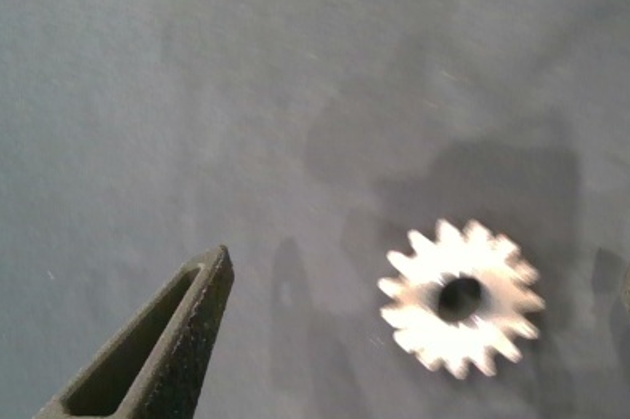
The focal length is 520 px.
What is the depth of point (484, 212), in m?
0.161
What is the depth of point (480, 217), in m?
0.161
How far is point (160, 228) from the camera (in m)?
0.179
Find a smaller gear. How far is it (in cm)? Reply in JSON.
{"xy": [468, 327], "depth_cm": 15.5}
